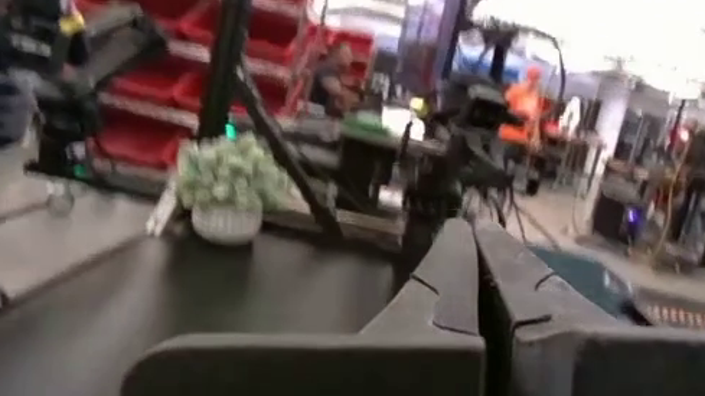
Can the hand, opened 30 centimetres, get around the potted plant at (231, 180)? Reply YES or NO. YES
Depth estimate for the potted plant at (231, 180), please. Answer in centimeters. 63.5 centimetres
